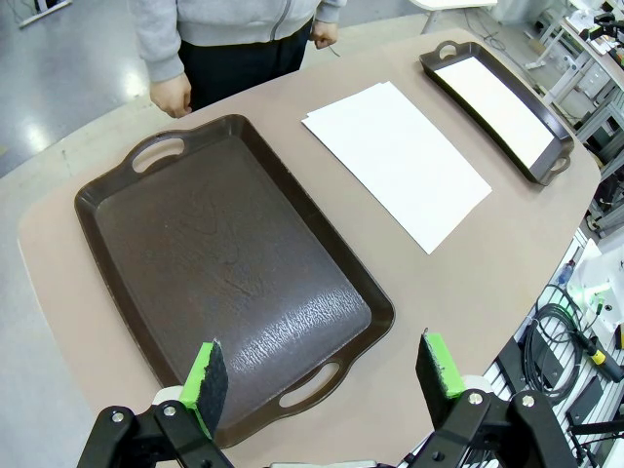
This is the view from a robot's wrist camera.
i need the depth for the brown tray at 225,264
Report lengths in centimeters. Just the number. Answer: 44.1
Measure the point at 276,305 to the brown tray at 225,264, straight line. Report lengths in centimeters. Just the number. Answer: 8.3
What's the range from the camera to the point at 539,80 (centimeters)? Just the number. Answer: 256.3
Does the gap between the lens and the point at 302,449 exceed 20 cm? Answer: Yes.
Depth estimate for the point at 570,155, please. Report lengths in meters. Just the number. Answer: 0.716
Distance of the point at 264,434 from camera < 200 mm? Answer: No.
